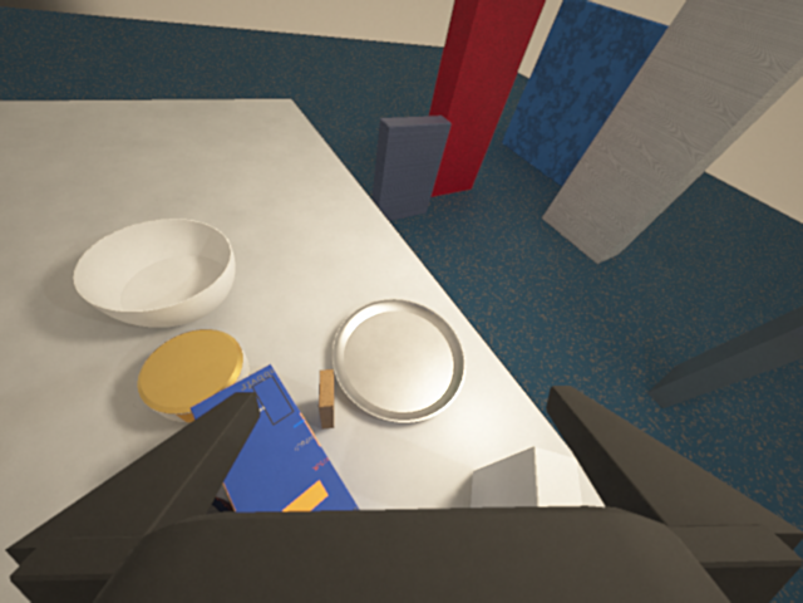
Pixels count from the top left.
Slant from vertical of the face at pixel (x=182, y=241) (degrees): 19°
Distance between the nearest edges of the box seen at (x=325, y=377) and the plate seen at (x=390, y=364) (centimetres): 0.9 centimeters
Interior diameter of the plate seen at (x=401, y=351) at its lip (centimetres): 15.7 centimeters
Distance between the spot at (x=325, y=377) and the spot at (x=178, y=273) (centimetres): 26.1 centimeters
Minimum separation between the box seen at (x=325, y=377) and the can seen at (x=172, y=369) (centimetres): 7.8 centimeters
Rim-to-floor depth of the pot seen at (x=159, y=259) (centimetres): 4.8 centimeters
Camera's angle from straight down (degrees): 39°
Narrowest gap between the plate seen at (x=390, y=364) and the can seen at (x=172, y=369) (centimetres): 8.5 centimeters
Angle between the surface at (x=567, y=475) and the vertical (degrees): 90°
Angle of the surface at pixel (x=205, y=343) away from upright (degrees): 90°
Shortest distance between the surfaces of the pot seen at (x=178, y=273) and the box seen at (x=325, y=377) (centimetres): 15.4 centimeters
